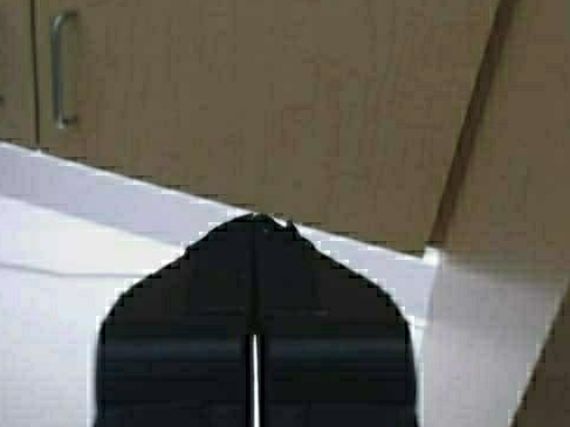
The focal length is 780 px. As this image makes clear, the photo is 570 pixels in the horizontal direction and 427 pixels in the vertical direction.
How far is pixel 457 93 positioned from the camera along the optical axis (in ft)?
1.73

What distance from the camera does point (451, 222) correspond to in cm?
54.8

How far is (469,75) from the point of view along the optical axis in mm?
517

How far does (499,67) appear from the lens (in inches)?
18.40

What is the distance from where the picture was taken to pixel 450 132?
1.771ft

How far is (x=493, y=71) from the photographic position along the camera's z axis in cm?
48.9

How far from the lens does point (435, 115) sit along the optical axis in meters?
0.54
